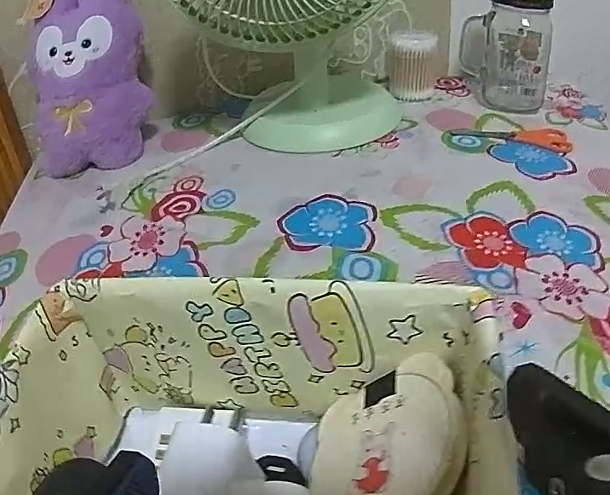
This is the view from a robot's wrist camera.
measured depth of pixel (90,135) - 19.7 inches
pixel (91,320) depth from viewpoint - 9.0 inches
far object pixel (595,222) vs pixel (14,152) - pixel (14,152)
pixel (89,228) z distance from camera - 17.4 inches
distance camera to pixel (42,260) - 16.3 inches
